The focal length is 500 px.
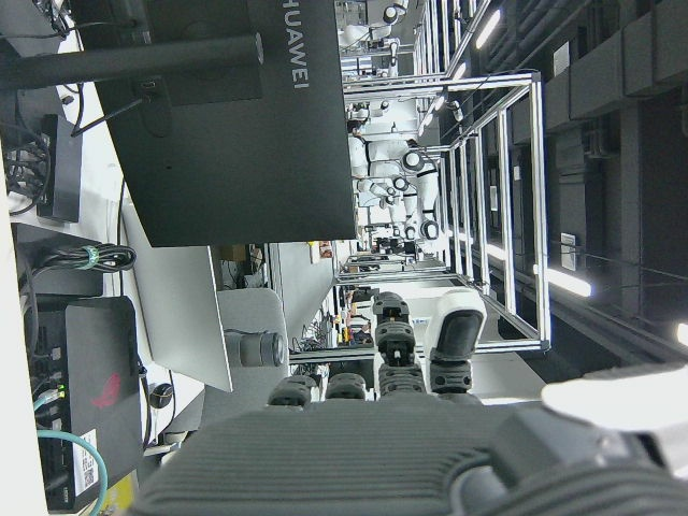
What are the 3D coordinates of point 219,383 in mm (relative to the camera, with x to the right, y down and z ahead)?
(-217, 211, 864)

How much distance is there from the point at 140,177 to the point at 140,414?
37.4 centimetres

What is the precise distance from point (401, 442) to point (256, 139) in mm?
606

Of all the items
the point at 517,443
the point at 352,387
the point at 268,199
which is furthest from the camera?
the point at 268,199

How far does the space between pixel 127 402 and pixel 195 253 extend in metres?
0.253

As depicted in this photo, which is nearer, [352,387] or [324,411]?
[324,411]

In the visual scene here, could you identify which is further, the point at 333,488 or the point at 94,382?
the point at 94,382

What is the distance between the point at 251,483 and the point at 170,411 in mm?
961

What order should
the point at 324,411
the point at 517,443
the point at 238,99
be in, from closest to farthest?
the point at 517,443 < the point at 324,411 < the point at 238,99

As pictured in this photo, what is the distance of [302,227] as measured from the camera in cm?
70.6

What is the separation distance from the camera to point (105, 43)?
64.9 centimetres

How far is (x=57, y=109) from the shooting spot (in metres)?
0.686

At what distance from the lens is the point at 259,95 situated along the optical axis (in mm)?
608

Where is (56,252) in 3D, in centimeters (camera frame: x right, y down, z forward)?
(-36.1, -1.2, 62.1)

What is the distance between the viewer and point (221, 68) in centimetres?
56.8

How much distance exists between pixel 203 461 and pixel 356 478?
0.089 ft

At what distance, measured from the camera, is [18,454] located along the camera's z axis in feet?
1.484

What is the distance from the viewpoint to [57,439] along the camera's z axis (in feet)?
1.936

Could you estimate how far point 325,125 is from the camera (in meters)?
0.629

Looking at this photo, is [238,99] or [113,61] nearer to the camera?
[113,61]

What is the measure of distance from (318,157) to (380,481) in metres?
0.598

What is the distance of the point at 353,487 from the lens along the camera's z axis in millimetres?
78

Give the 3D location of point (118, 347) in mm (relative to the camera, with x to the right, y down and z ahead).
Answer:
(-334, 127, 734)
